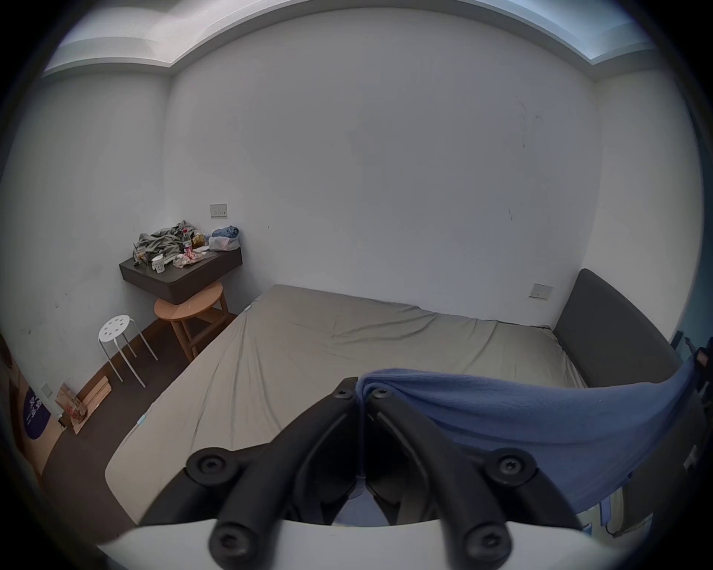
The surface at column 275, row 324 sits 100.8 cm from the camera.
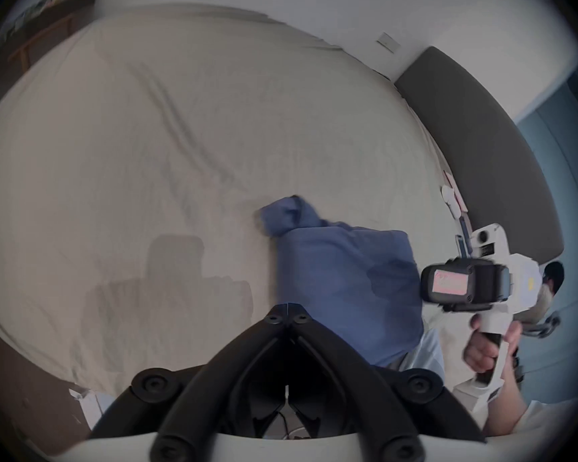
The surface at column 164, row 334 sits 13.0 cm from the camera.
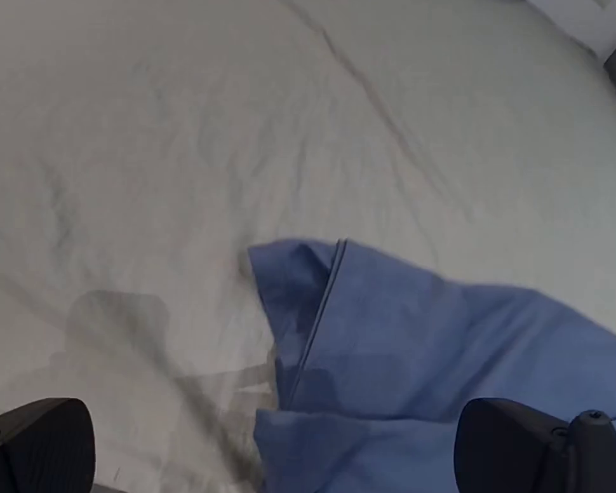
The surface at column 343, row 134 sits 30.2 cm from the camera.
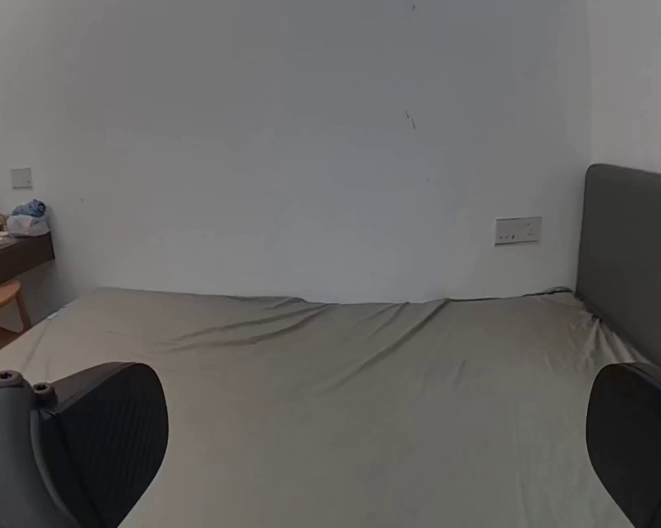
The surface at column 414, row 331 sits 119.1 cm from the camera.
